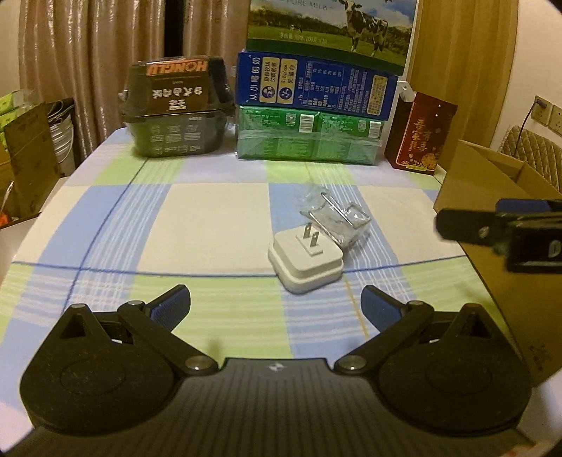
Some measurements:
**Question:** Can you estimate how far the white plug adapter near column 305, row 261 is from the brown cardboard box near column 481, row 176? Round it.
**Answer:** It's about 26 centimetres.

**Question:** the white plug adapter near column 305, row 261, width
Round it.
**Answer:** About 6 centimetres.

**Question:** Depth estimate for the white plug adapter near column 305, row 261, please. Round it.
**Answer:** The depth is 23 centimetres.

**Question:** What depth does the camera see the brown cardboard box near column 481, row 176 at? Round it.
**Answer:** It's 27 centimetres away.

